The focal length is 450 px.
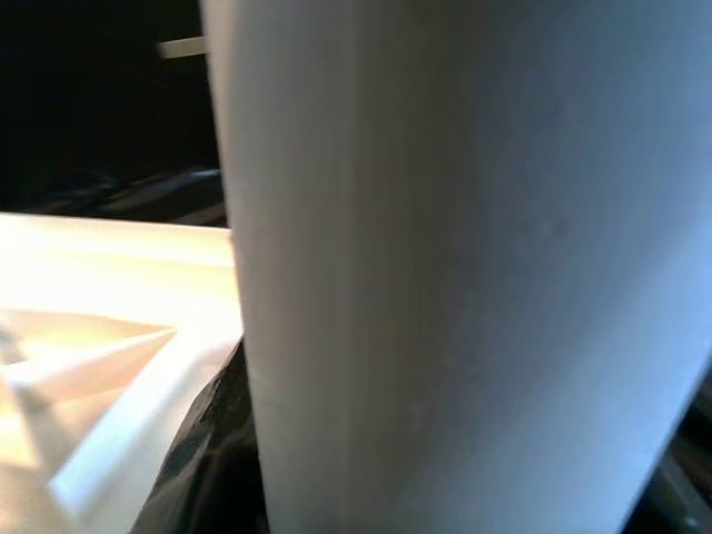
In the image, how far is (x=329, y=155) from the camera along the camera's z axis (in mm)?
49

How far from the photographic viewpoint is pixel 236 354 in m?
0.07

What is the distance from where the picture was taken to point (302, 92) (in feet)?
0.16

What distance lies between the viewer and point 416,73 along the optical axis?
0.04m

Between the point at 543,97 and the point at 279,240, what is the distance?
0.03 m

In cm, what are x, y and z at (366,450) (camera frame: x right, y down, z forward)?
(0.1, 2.5, 6.0)

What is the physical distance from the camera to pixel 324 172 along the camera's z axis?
0.165ft

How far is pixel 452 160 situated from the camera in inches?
1.81

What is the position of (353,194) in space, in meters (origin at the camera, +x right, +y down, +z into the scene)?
(0.000, -0.007, 0.049)

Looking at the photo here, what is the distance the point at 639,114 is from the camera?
4.5 centimetres

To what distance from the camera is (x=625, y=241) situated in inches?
1.98

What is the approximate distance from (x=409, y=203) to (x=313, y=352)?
24 mm

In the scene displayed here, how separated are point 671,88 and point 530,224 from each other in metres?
0.02

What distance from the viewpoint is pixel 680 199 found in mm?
49

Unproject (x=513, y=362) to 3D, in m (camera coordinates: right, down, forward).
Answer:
(0.019, 0.012, 0.055)

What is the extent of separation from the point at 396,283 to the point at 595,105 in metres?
0.03
